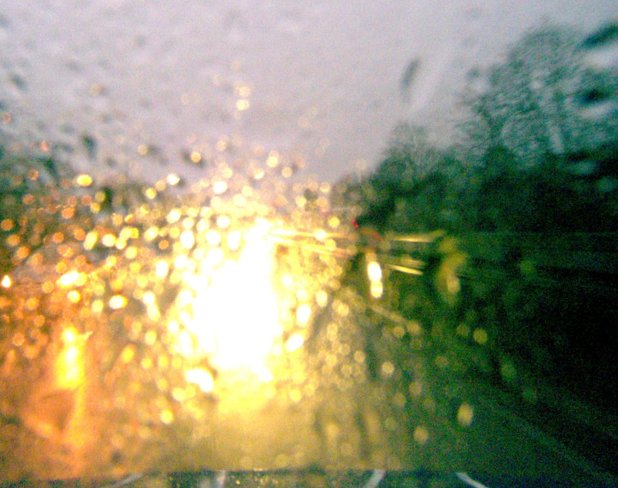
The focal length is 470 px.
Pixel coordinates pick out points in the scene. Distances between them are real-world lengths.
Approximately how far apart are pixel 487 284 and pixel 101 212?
4757cm

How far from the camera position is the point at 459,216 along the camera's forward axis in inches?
1909

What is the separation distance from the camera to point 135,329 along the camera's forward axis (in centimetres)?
801

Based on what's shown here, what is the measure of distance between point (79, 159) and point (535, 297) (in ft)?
144

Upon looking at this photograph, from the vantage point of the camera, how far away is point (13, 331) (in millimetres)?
7769

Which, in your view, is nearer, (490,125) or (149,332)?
(149,332)

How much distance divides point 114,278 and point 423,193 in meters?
46.6

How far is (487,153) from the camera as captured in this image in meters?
44.8

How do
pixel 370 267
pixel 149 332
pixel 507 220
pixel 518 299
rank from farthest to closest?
pixel 507 220, pixel 370 267, pixel 149 332, pixel 518 299

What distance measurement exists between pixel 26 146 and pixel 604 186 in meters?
40.4

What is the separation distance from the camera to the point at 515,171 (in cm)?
4593

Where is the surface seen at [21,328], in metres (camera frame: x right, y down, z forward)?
(-5.81, 1.73, 8.66)

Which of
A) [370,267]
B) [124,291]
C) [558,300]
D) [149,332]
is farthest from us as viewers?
[370,267]

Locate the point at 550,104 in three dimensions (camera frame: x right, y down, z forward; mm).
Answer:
(16319, -9756, 36365)

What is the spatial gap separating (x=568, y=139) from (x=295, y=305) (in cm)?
3124

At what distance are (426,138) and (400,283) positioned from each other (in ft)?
183

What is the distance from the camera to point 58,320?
8951mm

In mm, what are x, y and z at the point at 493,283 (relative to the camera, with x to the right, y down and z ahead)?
(2465, 548, 7115)

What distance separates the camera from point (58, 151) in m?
34.2

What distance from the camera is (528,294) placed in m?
6.40

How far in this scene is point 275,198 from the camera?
188ft

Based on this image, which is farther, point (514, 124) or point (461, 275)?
point (514, 124)

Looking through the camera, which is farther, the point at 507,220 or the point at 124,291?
the point at 507,220
